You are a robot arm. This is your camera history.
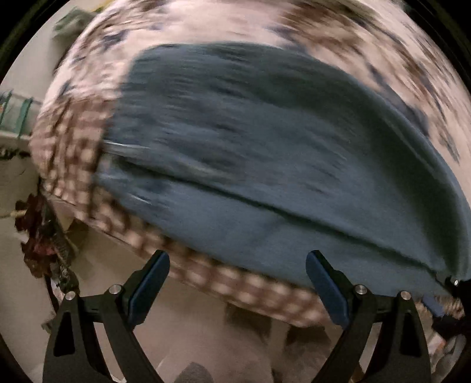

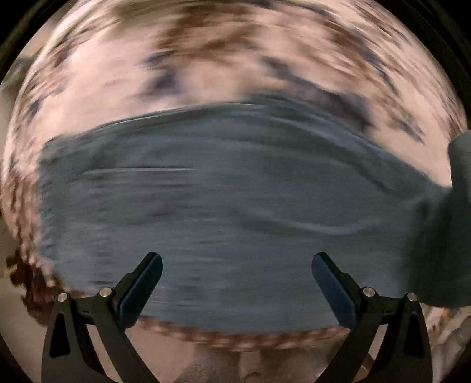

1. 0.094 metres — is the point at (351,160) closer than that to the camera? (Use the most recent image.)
Nope
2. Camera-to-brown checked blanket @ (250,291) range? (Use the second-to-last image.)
About 0.17 metres from the camera.
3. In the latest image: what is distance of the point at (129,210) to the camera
Approximately 0.20 metres.
